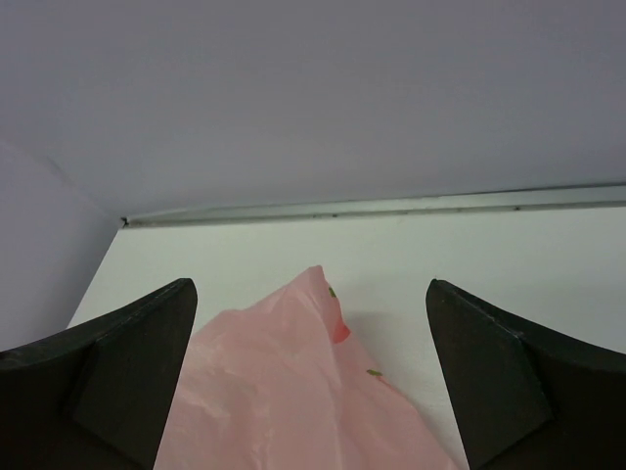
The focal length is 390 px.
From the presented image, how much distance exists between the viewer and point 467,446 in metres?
0.111

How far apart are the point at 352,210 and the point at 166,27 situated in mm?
329

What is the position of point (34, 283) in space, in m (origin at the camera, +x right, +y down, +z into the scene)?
(-0.515, 0.094, 0.714)

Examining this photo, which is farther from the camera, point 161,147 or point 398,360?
point 161,147

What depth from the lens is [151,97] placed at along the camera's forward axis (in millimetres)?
495

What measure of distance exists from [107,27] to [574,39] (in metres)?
0.452

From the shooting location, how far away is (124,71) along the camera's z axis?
0.463 m

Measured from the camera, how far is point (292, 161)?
547mm

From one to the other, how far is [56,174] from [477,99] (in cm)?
76.0

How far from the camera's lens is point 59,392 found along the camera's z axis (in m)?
0.070

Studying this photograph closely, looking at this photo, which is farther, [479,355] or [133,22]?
[133,22]

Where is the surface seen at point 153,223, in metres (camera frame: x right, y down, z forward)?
(-0.321, -0.020, 0.789)

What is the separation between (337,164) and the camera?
533 millimetres

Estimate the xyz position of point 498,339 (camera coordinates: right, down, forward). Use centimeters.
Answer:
(4.5, 2.5, 9.1)

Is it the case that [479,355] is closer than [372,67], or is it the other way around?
[479,355]

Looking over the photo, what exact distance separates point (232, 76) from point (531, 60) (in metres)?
0.301

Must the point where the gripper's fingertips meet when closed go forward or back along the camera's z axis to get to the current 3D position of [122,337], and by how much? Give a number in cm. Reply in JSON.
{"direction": "back", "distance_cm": 5.6}

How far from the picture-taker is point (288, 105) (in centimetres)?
45.3

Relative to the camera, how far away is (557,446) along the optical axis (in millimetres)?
70

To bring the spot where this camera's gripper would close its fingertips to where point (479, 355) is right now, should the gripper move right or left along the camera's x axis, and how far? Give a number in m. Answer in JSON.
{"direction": "right", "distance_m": 0.045}

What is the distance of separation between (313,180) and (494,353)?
49.7 centimetres

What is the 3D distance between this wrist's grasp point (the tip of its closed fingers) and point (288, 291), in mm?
240

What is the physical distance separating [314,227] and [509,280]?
278mm

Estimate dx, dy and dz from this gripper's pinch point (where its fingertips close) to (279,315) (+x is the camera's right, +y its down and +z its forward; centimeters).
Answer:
(-3.1, 6.2, 24.0)

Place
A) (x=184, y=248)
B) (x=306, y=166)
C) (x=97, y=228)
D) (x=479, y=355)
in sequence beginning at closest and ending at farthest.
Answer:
(x=479, y=355)
(x=306, y=166)
(x=184, y=248)
(x=97, y=228)

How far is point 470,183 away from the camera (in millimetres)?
501

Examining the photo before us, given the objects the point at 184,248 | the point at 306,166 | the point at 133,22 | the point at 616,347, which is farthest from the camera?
the point at 184,248
